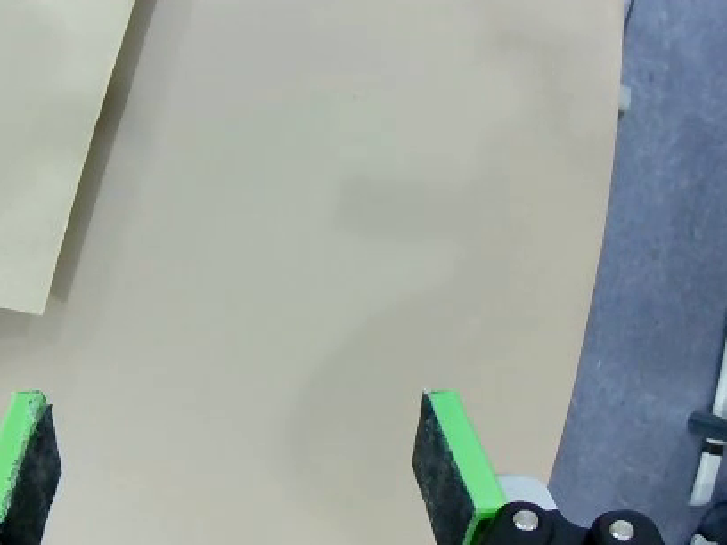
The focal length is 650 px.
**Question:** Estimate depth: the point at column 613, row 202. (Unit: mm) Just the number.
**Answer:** 1390

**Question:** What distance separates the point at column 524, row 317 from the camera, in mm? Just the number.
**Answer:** 417

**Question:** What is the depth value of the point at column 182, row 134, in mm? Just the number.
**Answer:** 388

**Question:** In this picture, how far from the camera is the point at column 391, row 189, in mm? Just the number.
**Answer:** 406

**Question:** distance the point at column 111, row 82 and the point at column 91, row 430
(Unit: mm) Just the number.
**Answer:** 225

